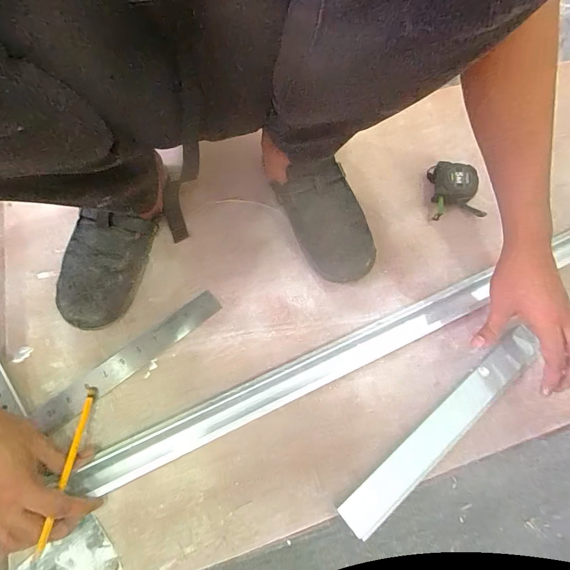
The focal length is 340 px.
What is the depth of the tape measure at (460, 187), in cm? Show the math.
Edges: (427, 179), (479, 179)
Real size parallel to the image plane ≈ 8.6 cm
Size in pixels = 479 − 427 = 52 px
Depth = focal length × real size ÷ size in pixels = 340 × 8.6 ÷ 52 = 56.2 cm
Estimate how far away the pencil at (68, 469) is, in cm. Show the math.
Edges: (93, 388), (39, 555)
Real size parallel to the image plane ≈ 19.9 cm
Size in pixels = √((93 − 39)² + (555 − 388)²) = 176 px
Depth = focal length × real size ÷ size in pixels = 340 × 19.9 ÷ 176 = 38.4 cm
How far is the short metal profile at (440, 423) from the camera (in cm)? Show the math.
Edges: (534, 335), (349, 528)
Real size parallel to the image plane ≈ 33.6 cm
Size in pixels = √((534 − 349)² + (528 − 335)²) = 267 px
Depth = focal length × real size ÷ size in pixels = 340 × 33.6 ÷ 267 = 42.8 cm
